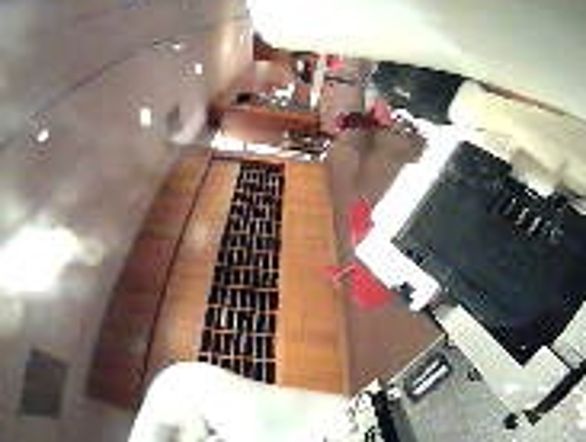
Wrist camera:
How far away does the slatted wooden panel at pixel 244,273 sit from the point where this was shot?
312.2 cm
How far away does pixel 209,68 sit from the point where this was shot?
436.4 cm
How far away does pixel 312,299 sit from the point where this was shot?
298.5 cm
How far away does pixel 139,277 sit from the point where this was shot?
273.4 cm
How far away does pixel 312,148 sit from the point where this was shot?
477.2 cm
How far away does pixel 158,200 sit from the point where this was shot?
357.7 cm
